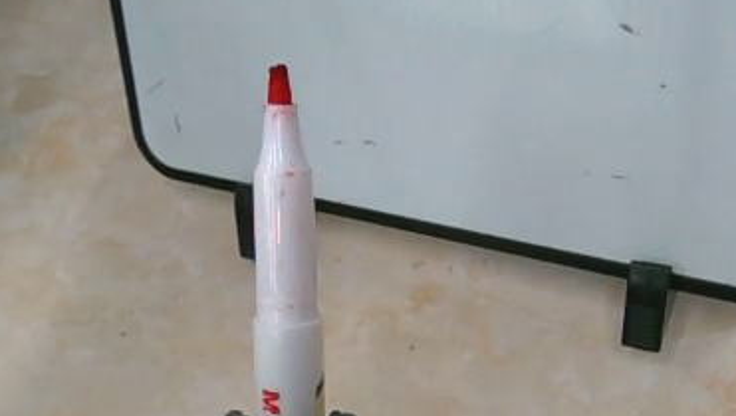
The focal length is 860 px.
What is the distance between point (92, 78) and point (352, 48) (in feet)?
0.685

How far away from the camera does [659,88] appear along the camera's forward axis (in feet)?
0.864

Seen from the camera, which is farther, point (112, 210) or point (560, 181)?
point (112, 210)

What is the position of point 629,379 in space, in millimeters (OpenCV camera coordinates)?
(91, 60, 300)

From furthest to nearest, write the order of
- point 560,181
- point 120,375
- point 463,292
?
point 120,375 → point 463,292 → point 560,181

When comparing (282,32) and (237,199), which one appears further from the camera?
(237,199)

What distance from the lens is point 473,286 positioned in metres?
0.335

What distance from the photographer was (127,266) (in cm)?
38.8

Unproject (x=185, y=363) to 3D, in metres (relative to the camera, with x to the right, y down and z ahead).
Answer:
(-0.077, 0.065, 0.352)

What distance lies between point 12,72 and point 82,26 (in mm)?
47

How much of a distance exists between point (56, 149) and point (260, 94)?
158mm

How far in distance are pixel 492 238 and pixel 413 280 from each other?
0.045 m

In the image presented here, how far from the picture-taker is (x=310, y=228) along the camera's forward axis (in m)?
0.116

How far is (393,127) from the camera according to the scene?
12.37 inches

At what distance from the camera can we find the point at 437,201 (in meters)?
0.317

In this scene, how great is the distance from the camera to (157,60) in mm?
357

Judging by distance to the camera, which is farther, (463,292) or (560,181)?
(463,292)

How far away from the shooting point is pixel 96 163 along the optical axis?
428 millimetres

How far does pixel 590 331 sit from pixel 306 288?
0.220 metres

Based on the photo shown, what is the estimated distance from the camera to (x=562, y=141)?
0.285m

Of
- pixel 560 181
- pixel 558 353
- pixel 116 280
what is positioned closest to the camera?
pixel 560 181

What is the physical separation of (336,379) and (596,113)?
0.138 m

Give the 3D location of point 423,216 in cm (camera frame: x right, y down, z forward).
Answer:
(2.0, 0.4, 32.3)
